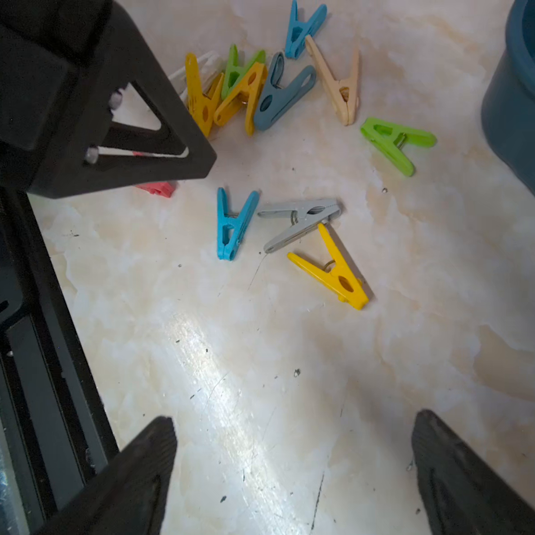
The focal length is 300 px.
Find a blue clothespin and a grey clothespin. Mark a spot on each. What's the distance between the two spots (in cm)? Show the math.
Blue clothespin: at (231, 225), depth ≈ 21.1 cm
Grey clothespin: at (306, 212), depth ≈ 20.9 cm
Gap across the image ≈ 5.3 cm
Depth gap = 21.1 - 20.9 = 0.2 cm
Straight-line distance = sqrt(gap across the image^2 + depth gap^2) = sqrt(5.3^2 + 0.2^2) = 5.3 cm
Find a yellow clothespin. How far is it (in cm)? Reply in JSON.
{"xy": [339, 279], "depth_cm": 18.7}
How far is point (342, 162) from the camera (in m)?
0.22
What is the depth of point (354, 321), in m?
0.19
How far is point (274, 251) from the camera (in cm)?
20.9
